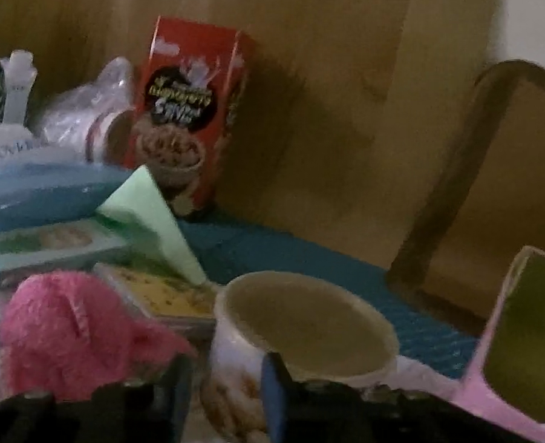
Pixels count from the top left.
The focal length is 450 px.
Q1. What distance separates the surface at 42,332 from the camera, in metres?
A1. I'd estimate 0.146 m.

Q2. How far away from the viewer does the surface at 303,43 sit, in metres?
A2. Depth: 0.440 m.

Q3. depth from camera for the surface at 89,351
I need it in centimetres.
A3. Somewhere near 15.6 cm.

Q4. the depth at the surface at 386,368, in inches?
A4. Its depth is about 6.8 in.

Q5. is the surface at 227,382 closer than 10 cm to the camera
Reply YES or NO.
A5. NO

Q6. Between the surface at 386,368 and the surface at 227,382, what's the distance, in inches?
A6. They're about 2.5 in apart.

